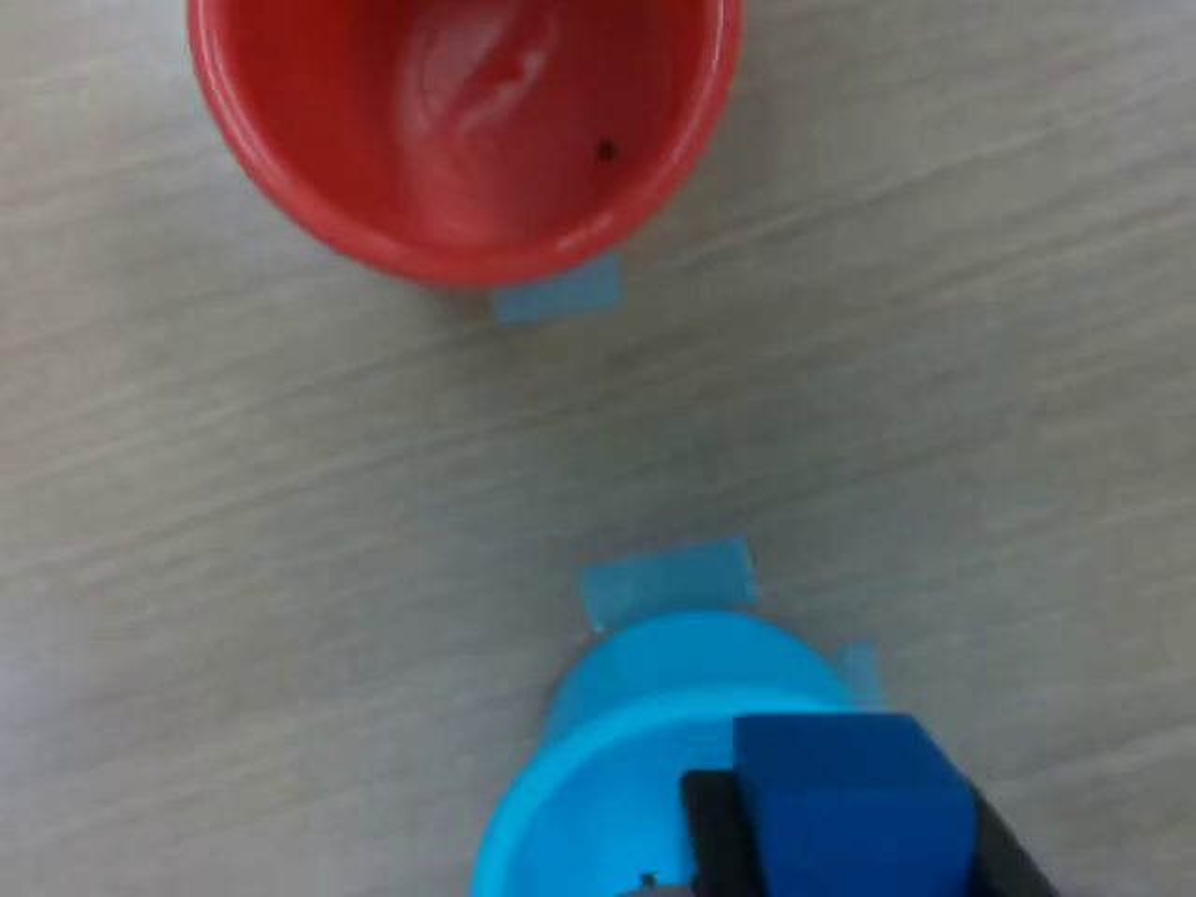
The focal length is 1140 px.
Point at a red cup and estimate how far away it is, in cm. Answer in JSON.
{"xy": [458, 141], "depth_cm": 26.9}
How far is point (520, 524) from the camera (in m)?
0.291
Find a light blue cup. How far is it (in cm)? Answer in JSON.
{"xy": [591, 821], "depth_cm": 29.5}
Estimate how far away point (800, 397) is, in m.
0.282
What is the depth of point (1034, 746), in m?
0.298
